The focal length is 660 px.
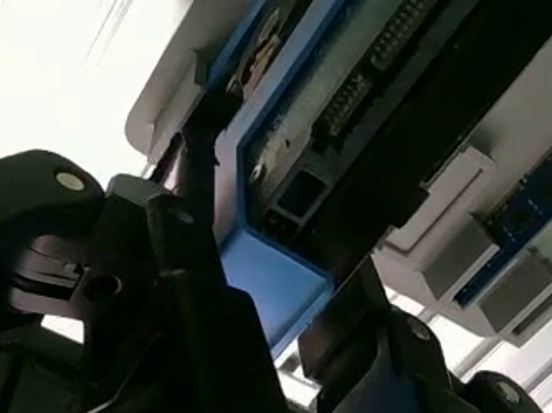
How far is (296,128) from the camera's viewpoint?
119mm

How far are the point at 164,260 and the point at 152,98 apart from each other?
0.569 ft

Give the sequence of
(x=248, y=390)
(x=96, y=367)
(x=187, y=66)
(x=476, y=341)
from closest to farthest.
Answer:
(x=248, y=390) < (x=96, y=367) < (x=187, y=66) < (x=476, y=341)

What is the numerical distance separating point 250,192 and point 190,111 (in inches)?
4.02

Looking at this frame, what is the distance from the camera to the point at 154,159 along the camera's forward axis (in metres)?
0.249

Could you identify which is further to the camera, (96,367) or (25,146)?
(25,146)

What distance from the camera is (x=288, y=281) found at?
0.382 ft

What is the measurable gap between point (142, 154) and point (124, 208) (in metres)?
0.172

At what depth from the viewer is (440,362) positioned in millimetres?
116

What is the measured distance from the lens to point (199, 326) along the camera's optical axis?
8.3 centimetres

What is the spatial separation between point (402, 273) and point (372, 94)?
0.205 metres

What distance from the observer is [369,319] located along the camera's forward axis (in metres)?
0.126

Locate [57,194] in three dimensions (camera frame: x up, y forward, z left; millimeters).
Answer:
(2, 100, 34)

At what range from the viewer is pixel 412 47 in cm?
10.7

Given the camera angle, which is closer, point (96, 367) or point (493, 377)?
point (96, 367)

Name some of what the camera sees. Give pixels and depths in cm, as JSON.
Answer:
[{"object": "disk", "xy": [402, 37], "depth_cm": 10.7}]

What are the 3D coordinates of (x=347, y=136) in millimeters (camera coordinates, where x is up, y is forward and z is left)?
(12, 111, -12)

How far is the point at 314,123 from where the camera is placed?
0.113 m
